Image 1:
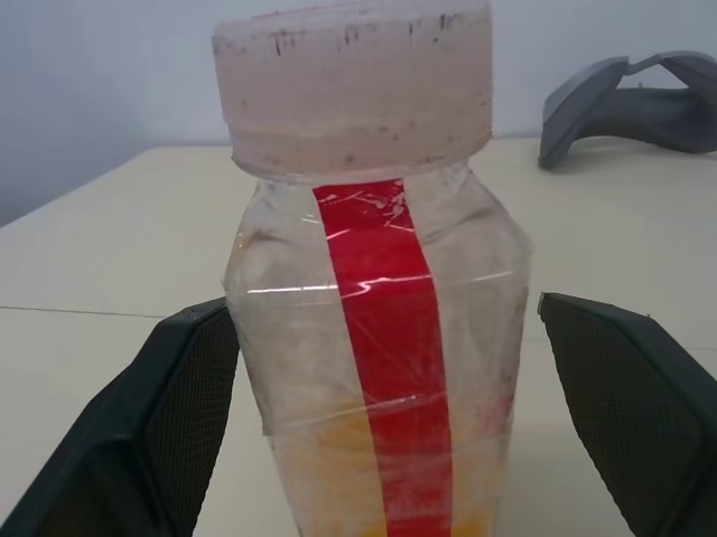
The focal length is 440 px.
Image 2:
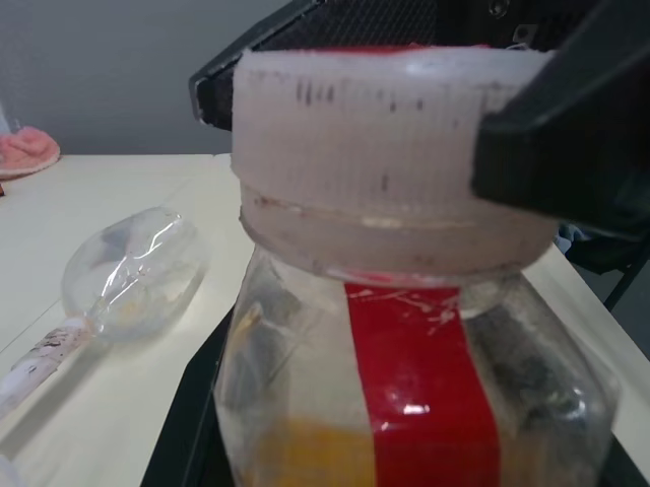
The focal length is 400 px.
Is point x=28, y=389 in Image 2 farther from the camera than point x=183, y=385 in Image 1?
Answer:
Yes
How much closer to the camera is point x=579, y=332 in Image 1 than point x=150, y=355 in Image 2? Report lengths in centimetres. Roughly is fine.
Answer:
17
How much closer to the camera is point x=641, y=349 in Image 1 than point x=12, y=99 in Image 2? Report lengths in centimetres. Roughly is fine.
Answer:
70
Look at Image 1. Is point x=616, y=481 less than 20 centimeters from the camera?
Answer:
Yes
